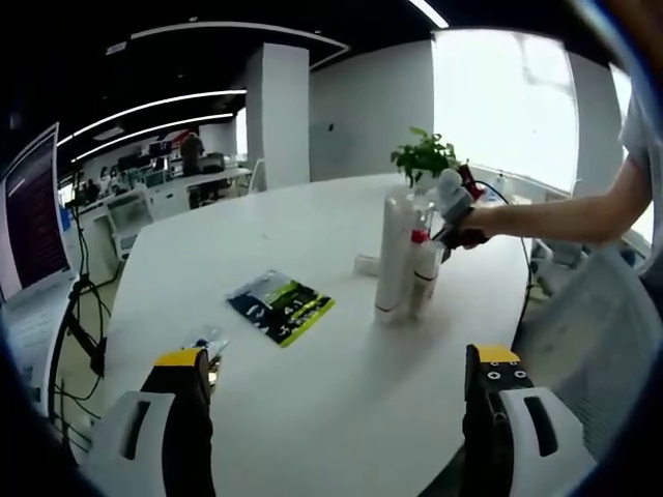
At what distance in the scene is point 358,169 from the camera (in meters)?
3.133

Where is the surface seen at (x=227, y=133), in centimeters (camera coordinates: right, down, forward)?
(-293.1, -312.2, 479.2)

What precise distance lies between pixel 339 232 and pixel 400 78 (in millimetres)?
2776

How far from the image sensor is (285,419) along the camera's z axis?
0.174 meters

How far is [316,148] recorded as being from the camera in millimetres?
3584

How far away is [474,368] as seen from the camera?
0.263 feet

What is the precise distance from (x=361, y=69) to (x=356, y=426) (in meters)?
3.640

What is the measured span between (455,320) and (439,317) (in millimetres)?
27

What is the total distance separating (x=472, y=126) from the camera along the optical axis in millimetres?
1803

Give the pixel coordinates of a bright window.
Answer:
(497, 98)

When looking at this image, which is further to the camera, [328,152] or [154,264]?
[328,152]

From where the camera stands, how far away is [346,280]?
0.406m

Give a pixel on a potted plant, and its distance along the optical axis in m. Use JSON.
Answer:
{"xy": [423, 157], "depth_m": 0.979}

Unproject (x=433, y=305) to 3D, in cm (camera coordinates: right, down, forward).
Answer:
(16.1, 9.4, 33.2)

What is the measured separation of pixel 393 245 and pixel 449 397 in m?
0.193

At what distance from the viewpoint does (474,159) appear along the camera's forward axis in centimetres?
194.7

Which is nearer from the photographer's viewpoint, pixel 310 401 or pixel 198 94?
pixel 310 401

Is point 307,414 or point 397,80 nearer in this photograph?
point 307,414

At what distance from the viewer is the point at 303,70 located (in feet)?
7.805

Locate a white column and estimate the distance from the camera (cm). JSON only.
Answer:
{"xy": [283, 115], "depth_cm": 252.1}
